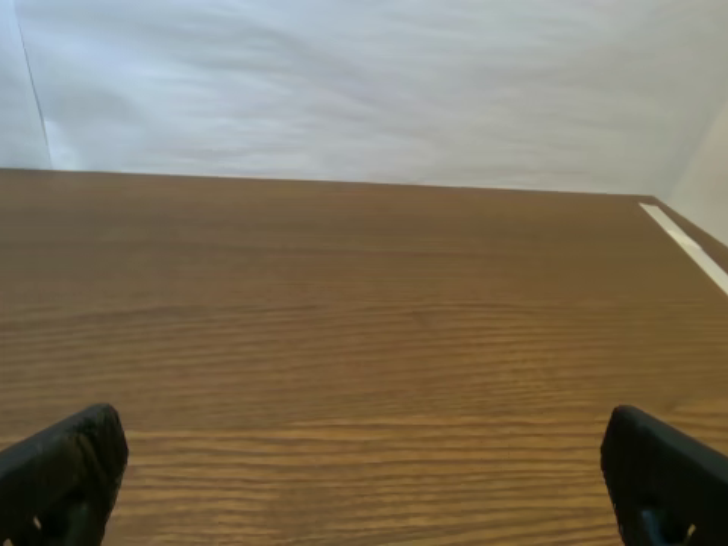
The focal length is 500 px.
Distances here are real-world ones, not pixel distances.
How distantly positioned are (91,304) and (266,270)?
0.465ft

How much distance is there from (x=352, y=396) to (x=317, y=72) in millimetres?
383

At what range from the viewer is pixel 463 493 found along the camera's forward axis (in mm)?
280

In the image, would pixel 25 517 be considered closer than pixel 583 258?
Yes

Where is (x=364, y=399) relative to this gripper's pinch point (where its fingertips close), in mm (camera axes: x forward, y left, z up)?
(232, -1, -53)

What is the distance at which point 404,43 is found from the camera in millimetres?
554

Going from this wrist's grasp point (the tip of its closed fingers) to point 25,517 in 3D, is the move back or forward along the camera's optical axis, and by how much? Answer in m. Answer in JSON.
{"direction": "back", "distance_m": 0.026}

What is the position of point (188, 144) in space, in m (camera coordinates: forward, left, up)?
(0.581, 0.205, 0.150)

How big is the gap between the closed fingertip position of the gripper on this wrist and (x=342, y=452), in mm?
210

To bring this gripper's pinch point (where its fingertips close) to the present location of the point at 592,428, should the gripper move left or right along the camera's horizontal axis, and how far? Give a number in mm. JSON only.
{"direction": "right", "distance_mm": 154}

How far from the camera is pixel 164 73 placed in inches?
21.03

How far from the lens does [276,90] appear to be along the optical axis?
1.843 feet

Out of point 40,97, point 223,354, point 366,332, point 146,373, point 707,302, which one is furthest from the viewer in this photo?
point 40,97

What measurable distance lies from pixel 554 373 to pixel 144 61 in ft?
1.656

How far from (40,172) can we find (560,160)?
2.114ft

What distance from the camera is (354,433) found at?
1.008 feet

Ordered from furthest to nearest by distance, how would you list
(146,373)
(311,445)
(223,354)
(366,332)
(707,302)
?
(707,302) > (366,332) > (223,354) > (146,373) > (311,445)

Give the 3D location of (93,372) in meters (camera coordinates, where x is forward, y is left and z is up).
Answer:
(0.323, 0.178, -0.065)

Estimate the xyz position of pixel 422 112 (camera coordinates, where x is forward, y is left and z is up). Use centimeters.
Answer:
(60.2, -7.1, 19.3)

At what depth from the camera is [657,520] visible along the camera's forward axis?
0.268 ft

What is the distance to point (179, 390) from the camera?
31.9cm

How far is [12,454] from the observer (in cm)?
7.8

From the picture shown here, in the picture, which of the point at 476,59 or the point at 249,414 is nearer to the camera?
the point at 249,414

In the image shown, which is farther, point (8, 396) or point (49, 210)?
point (49, 210)

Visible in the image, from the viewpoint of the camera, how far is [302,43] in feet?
1.767

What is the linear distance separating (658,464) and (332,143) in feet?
1.860

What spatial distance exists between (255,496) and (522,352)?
23.0cm
